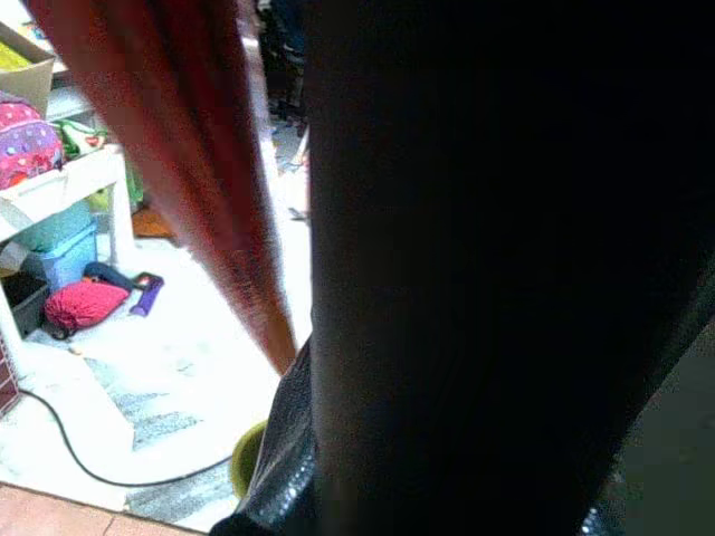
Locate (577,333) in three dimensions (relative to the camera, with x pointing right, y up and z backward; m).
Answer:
(0.027, -0.009, -0.056)

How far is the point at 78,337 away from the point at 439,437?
4.120ft

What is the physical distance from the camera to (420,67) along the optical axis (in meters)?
0.053

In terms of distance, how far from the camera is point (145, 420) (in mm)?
952

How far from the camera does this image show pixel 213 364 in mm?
1110

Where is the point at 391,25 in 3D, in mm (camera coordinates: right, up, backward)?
(4, 28, -53)

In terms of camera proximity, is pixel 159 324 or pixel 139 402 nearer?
pixel 139 402

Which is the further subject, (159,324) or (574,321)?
(159,324)

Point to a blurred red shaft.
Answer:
[191,156]

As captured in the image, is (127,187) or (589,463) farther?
(127,187)

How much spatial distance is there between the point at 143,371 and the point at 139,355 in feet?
0.182

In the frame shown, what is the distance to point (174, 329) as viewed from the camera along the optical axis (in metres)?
1.183

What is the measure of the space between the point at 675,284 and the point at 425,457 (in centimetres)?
3.8

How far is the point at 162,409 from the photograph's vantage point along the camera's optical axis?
981mm

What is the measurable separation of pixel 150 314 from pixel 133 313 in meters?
0.041

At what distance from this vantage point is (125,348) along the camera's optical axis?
1.101 metres

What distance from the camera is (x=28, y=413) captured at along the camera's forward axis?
916 millimetres

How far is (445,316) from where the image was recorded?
5.8 centimetres
